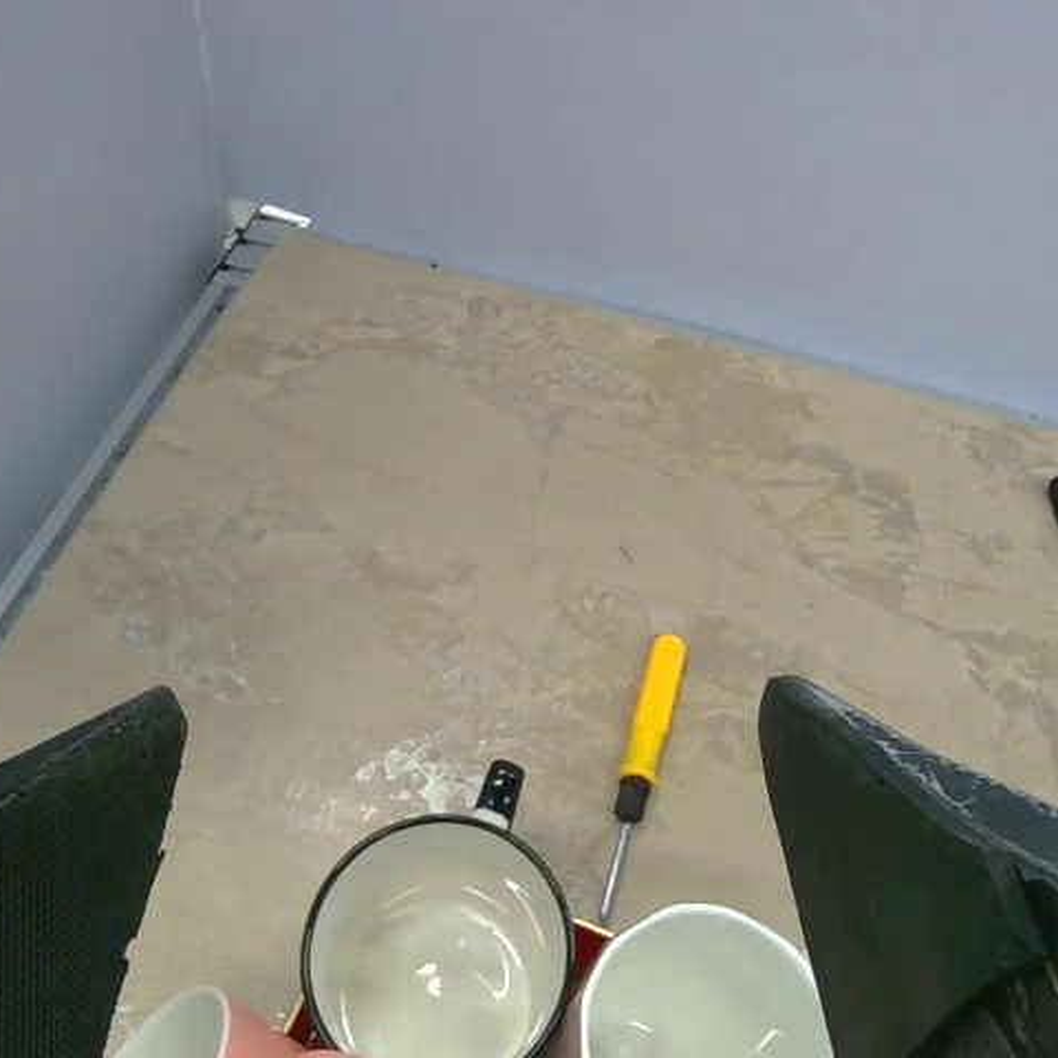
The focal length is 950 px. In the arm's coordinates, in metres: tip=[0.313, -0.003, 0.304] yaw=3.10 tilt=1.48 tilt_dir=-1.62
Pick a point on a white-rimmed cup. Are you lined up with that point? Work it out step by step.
White-rimmed cup: at (699, 986)
Spot straight below the gripper: (425, 1038)
Offset right in the image ≈ 0.089 m
Offset up in the image ≈ 0.003 m
Image right, in the arm's axes = (cos(yaw), sin(yaw)) = (cos(3.10), sin(3.10)) = (-0.999, 0.042)
Image up, in the arm's axes = (-sin(yaw), cos(yaw)) = (-0.042, -0.999)
Move = offset right · image right + offset up · image up = 0.089 · (-0.999, 0.042) + 0.003 · (-0.042, -0.999) = (-0.089, 0.001) m
New position = tip + move = (0.313, -0.003) + (-0.089, 0.001) = (0.224, -0.002) m
Length of the move = √((-0.089)² + 0.001²) = 0.089 m
Lined up (within 0.02 m)? 0.089 ≥ 0.02, so no
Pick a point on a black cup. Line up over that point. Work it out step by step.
Black cup: at (437, 944)
Spot straight below the gripper: (425, 1038)
Offset right in the image ≈ 0.002 m
Offset up in the image ≈ 0.023 m
Image right, in the arm's axes = (cos(yaw), sin(yaw)) = (cos(3.10), sin(3.10)) = (-0.999, 0.042)
Image up, in the arm's axes = (-sin(yaw), cos(yaw)) = (-0.042, -0.999)
Move = offset right · image right + offset up · image up = 0.002 · (-0.999, 0.042) + 0.023 · (-0.042, -0.999) = (-0.003, -0.023) m
New position = tip + move = (0.313, -0.003) + (-0.003, -0.023) = (0.310, -0.026) m
Length of the move = √((-0.003)² + (-0.023)²) = 0.023 m
Lined up to begin with (within 0.02 m)? 0.023 ≥ 0.02, so no
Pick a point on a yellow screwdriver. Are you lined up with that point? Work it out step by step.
Yellow screwdriver: at (651, 715)
Spot straight below the gripper: (425, 1038)
Offset right in the image ≈ 0.098 m
Offset up in the image ≈ 0.138 m
Image right, in the arm's axes = (cos(yaw), sin(yaw)) = (cos(3.10), sin(3.10)) = (-0.999, 0.042)
Image up, in the arm's axes = (-sin(yaw), cos(yaw)) = (-0.042, -0.999)
Move = offset right · image right + offset up · image up = 0.098 · (-0.999, 0.042) + 0.138 · (-0.042, -0.999) = (-0.104, -0.134) m
New position = tip + move = (0.313, -0.003) + (-0.104, -0.134) = (0.209, -0.137) m
Length of the move = √((-0.104)² + (-0.134)²) = 0.170 m
Lined up (within 0.02 m)? 0.170 ≥ 0.02, so no
